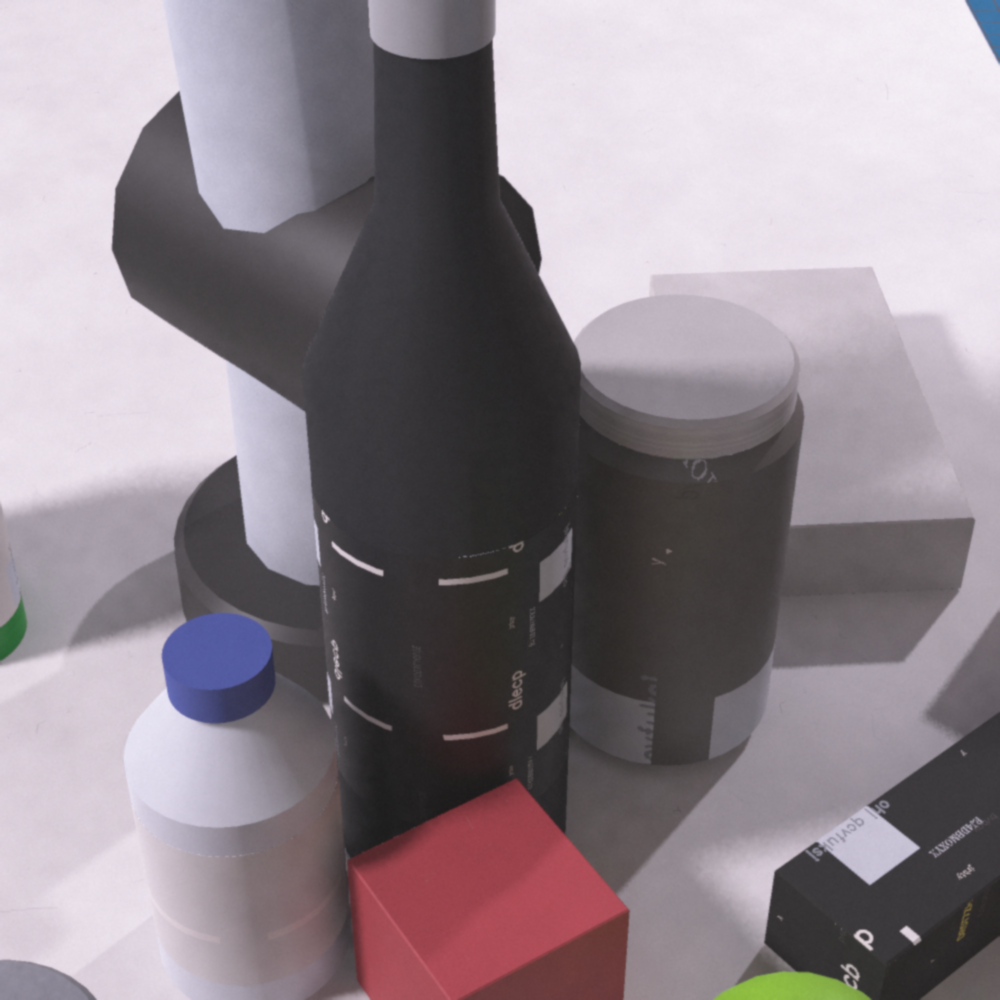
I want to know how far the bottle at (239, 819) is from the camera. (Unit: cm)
50.5 cm
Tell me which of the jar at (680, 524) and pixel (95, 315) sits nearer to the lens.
The jar at (680, 524)
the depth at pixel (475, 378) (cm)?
46.9 cm
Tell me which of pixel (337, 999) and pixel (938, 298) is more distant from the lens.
Pixel (938, 298)
